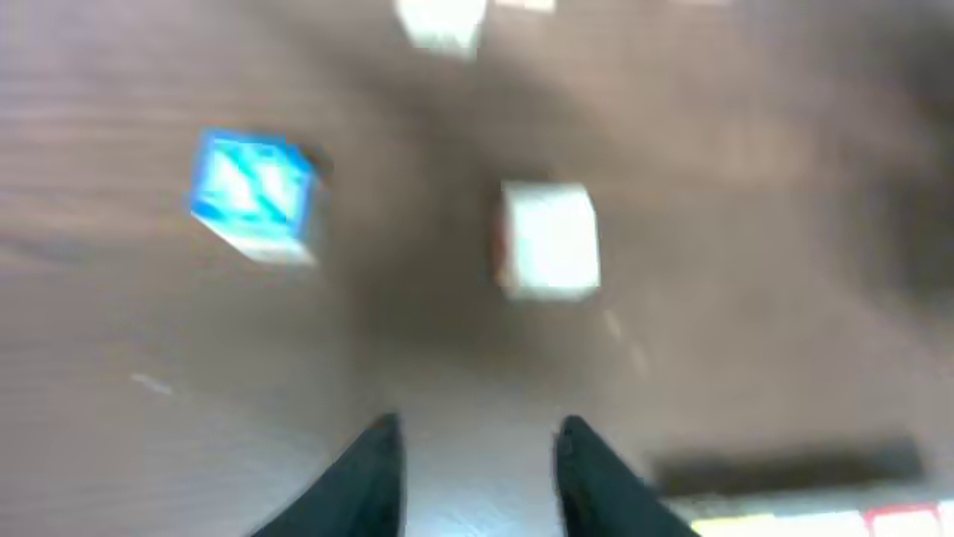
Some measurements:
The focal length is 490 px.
How far does the blue cube sit from the gripper fingertips?
11 cm
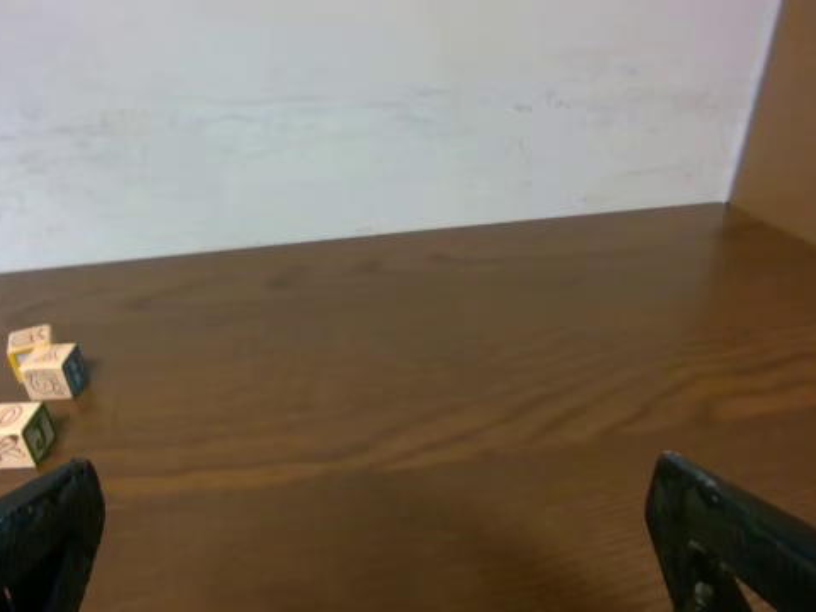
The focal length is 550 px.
How far does the O-marked block at (26, 339) sit from the gripper fingertips?
41 cm
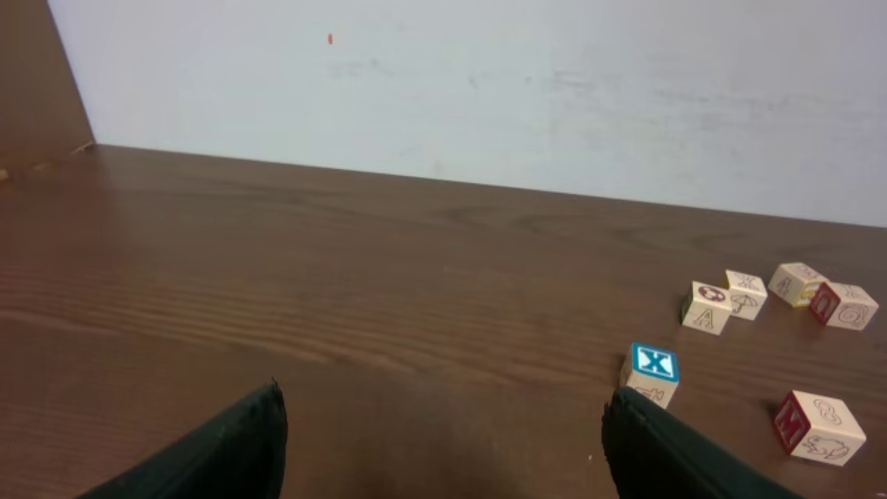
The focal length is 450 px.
How far does the ball block at (652, 373) sit from the gripper fingertips?
24 cm
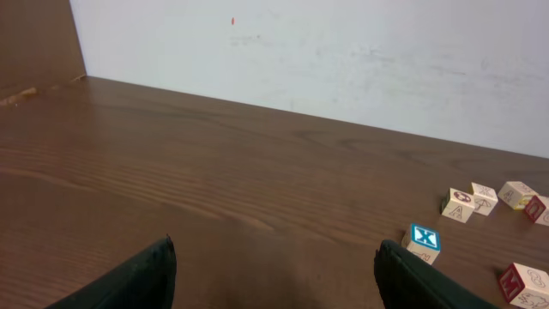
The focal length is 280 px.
How far does the ball block at (458, 204) sit from the gripper fingertips?
36 cm
